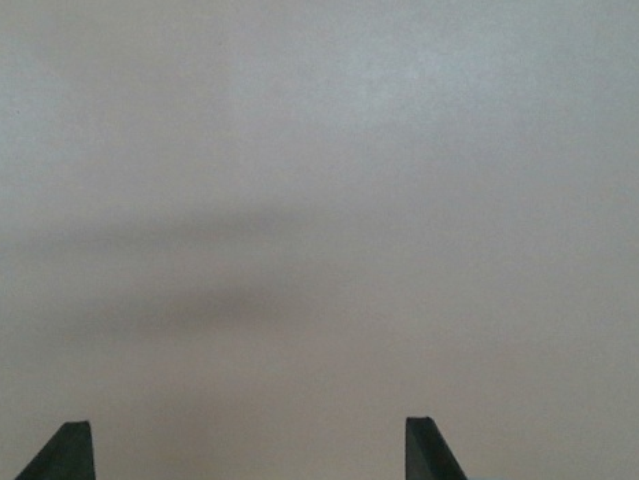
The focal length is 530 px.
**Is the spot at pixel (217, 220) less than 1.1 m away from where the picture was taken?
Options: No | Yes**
Yes

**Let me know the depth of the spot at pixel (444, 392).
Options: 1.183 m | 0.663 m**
0.663 m

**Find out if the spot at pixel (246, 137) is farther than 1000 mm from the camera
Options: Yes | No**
No

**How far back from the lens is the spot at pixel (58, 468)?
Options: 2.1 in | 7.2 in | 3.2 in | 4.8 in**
4.8 in

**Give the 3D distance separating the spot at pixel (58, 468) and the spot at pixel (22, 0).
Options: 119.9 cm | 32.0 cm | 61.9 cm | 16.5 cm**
61.9 cm

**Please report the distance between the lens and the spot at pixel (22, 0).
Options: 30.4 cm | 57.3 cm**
57.3 cm

